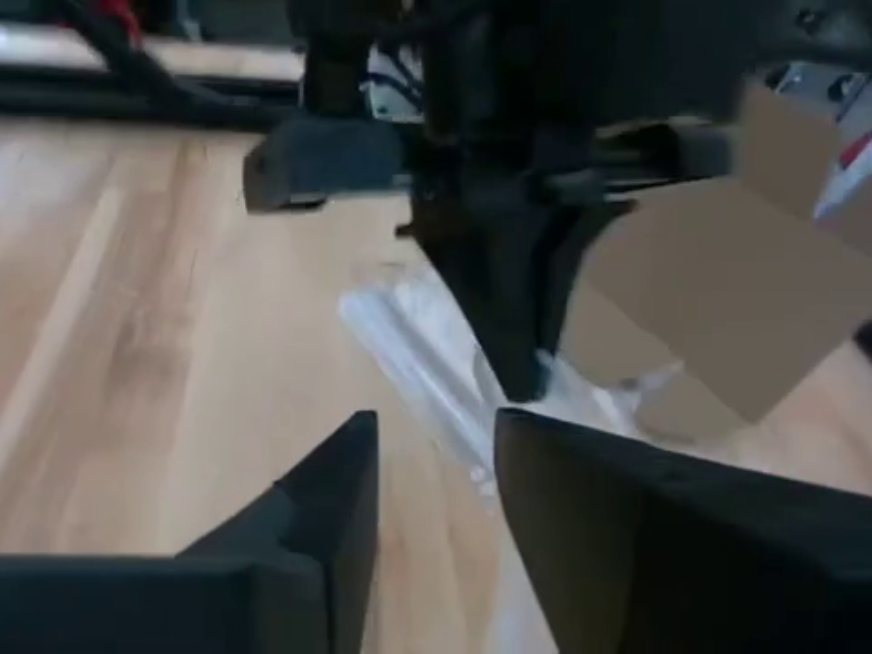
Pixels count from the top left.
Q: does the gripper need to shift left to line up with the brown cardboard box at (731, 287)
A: no
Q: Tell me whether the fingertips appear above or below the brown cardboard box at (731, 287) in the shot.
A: below
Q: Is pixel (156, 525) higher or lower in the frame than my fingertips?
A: lower
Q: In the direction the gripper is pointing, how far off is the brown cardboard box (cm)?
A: ~22.3 cm
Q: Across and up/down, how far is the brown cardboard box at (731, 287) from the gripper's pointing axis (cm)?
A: right by 18.7 cm; down by 3.8 cm
